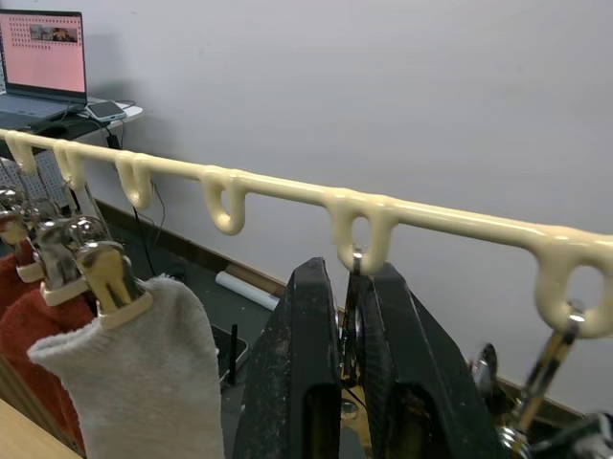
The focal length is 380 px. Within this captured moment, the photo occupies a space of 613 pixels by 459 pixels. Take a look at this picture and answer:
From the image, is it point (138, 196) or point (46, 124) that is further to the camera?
point (46, 124)

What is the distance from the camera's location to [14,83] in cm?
112.3

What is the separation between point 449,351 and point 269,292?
1209mm

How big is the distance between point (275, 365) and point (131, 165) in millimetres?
68

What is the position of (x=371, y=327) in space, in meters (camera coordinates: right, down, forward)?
(0.012, 0.019, 0.072)

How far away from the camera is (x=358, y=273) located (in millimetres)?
85

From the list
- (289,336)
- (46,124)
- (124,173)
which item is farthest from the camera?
(46,124)

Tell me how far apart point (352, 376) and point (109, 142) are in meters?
1.013

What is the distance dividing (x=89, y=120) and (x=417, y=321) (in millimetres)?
1081

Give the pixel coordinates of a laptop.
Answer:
[41,59]

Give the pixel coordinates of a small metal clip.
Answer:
(351, 320)

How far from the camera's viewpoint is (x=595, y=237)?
71 millimetres

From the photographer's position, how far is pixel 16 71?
1.107 meters

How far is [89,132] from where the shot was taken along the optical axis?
2.953ft

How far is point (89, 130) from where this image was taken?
2.963 ft

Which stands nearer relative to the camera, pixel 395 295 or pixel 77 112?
pixel 395 295

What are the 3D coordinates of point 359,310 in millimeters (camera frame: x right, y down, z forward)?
(11, 18, 80)

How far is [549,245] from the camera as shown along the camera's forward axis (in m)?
0.071

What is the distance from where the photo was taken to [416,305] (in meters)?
0.074
